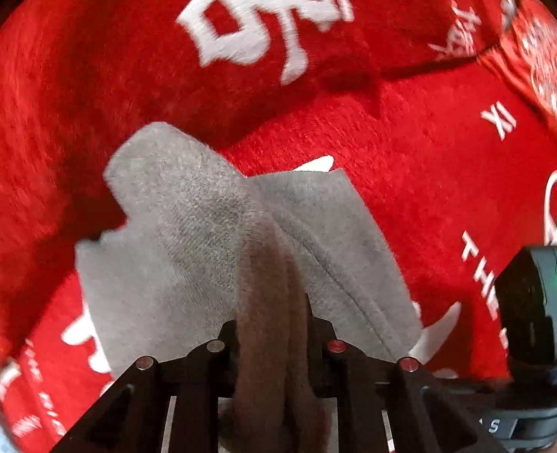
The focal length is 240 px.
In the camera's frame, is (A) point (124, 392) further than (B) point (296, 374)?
No

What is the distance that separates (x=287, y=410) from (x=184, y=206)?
0.114m

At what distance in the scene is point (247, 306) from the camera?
88 millimetres

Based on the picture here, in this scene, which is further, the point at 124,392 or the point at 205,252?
the point at 205,252

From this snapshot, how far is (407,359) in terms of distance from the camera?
2.46 inches

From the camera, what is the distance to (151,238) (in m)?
0.125

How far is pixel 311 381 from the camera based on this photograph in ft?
0.214

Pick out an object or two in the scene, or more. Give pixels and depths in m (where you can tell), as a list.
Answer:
- grey garment [186, 240]: 0.127 m
- red cloth [411, 179]

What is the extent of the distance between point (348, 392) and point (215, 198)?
112mm

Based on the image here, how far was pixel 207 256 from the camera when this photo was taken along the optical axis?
126 millimetres

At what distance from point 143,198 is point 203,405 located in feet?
0.389

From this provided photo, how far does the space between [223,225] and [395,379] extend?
0.361 ft

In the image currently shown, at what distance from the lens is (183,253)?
12.7cm

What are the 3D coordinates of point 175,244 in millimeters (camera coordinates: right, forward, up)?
(-60, 126, -10)

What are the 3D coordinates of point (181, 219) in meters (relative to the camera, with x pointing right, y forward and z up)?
(-0.055, 0.126, 0.004)

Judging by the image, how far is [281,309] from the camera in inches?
3.46

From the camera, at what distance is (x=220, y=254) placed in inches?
4.94

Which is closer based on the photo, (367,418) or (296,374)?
(367,418)
